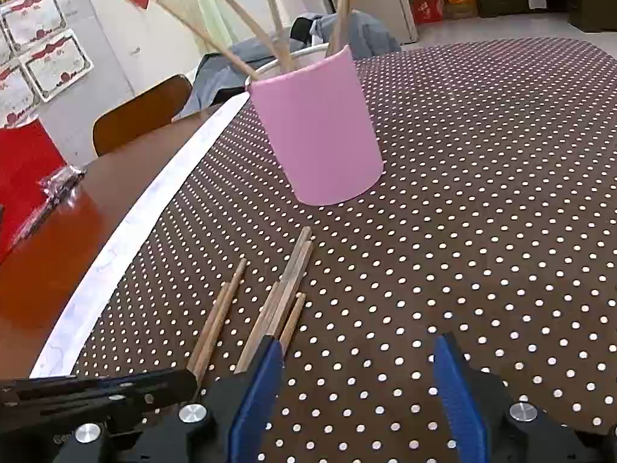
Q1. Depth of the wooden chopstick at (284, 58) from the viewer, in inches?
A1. 10.5 inches

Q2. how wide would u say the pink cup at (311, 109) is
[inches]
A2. 3.0 inches

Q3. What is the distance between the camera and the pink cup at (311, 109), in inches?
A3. 9.4 inches

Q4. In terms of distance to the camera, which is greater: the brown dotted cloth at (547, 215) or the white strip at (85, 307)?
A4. the white strip

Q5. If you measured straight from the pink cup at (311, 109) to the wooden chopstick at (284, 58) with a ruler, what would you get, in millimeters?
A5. 71 millimeters

